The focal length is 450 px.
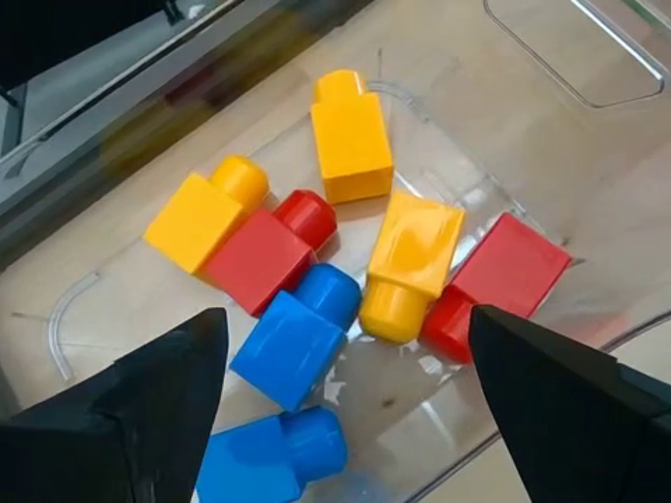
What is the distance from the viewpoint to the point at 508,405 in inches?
3.61

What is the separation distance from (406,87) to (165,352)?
0.687 ft

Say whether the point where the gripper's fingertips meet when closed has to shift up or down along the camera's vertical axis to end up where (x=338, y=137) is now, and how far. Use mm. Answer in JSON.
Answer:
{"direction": "up", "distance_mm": 71}

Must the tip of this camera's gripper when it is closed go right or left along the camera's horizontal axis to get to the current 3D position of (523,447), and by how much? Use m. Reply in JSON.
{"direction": "right", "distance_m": 0.033}

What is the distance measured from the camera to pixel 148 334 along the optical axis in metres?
0.221

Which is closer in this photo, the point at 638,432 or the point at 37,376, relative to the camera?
the point at 638,432

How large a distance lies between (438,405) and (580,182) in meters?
0.128

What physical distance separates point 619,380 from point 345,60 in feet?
0.736

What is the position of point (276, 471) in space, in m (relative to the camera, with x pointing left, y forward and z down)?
(0.023, 0.168, 0.083)

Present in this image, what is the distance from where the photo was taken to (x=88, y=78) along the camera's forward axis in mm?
1280

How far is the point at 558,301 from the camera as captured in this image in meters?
0.214

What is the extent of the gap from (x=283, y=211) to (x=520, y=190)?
0.118m

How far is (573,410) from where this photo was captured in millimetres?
73

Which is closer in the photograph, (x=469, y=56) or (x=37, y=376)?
(x=37, y=376)

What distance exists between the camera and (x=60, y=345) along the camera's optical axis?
222 mm

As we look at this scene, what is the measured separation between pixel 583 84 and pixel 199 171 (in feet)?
0.674

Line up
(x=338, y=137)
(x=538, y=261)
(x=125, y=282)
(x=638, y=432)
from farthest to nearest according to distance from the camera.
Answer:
(x=125, y=282)
(x=338, y=137)
(x=538, y=261)
(x=638, y=432)

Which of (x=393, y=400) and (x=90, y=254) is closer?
(x=393, y=400)

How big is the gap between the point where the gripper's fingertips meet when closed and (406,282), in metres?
0.077

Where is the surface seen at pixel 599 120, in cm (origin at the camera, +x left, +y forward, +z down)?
(-13.2, 23.5, -6.5)

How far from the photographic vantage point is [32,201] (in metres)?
0.225

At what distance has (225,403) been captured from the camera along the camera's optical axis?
0.210 meters

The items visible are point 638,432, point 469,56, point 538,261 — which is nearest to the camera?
point 638,432

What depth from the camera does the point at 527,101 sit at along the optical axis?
0.789 ft

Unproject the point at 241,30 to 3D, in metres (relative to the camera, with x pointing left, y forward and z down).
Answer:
(0.050, 0.236, -0.117)

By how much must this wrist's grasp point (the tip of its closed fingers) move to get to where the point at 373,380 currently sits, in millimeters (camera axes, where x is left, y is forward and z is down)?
(-15, 99, 39)

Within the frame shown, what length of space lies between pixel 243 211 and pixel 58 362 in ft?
0.416
